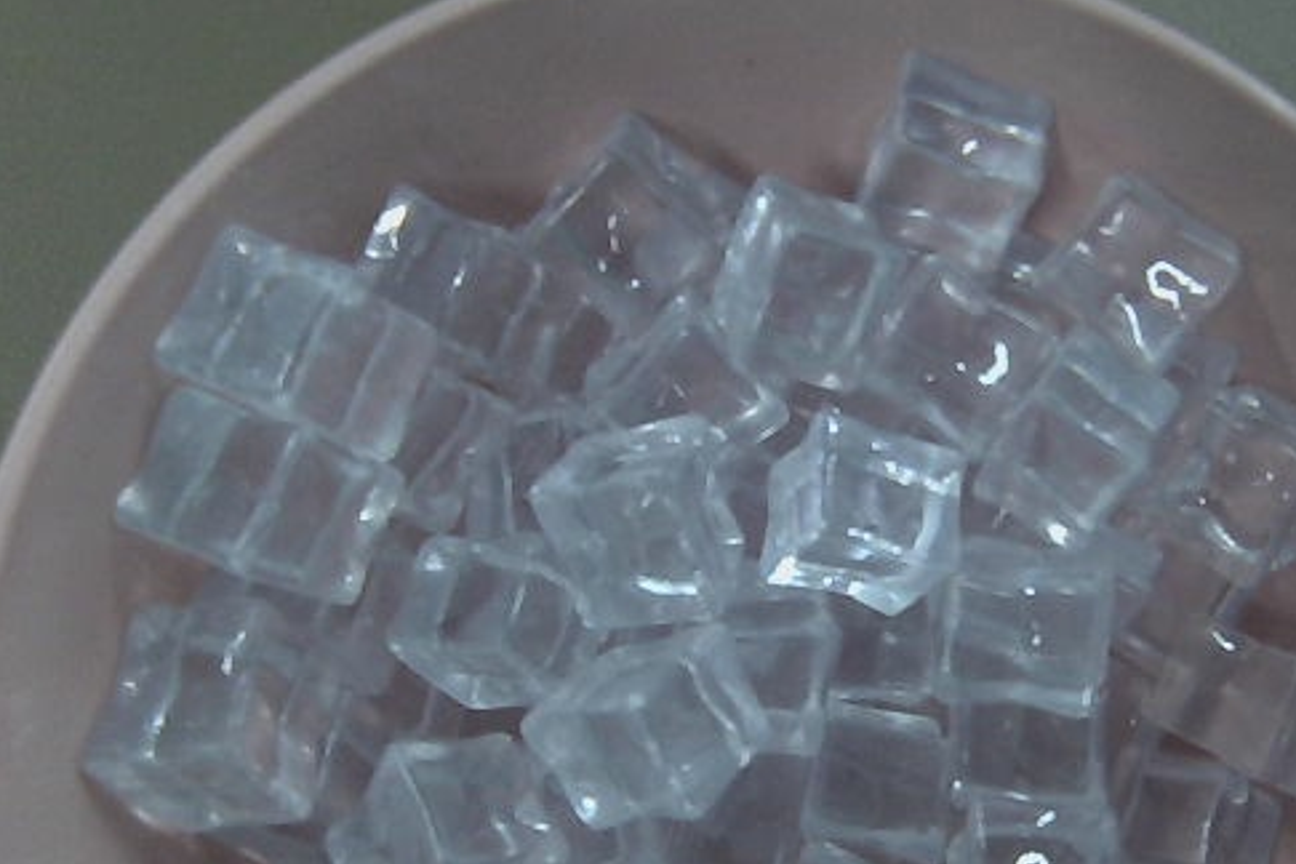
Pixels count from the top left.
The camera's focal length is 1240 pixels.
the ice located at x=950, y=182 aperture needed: 1.0 inches
